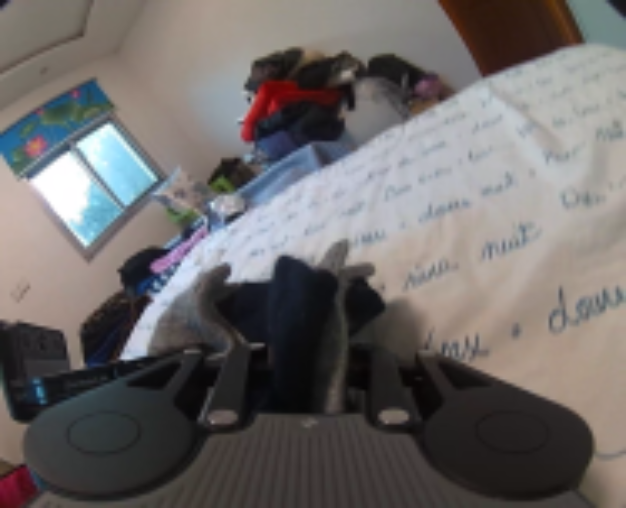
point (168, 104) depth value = 2.48 meters
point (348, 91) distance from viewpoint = 1.64 meters
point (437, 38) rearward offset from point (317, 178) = 0.94 meters
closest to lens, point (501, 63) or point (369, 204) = point (369, 204)
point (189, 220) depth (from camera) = 2.33 meters
